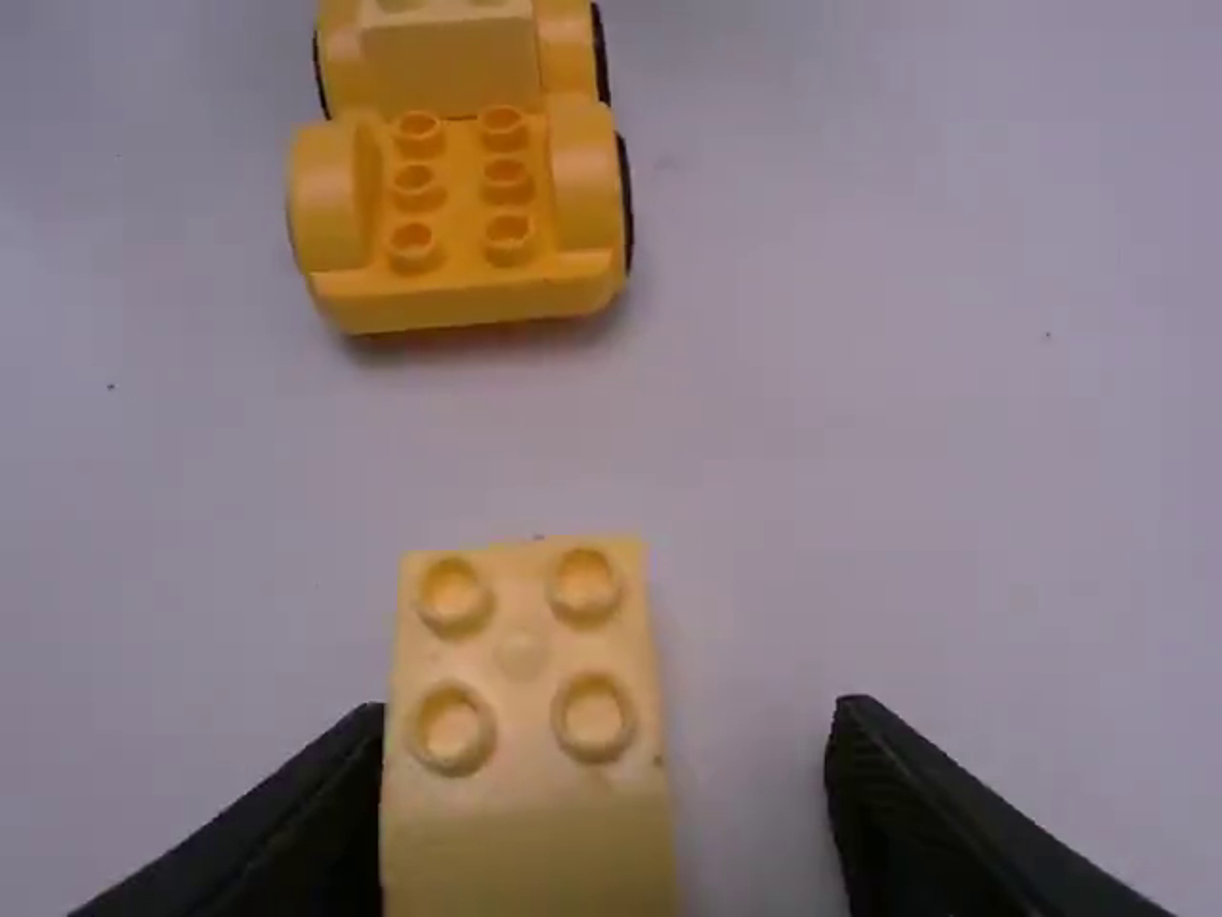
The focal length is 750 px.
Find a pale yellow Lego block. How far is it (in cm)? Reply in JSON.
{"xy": [524, 772], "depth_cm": 8.1}
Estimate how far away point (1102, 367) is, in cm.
13.9
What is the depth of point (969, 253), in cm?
15.6
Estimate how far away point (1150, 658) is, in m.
0.109
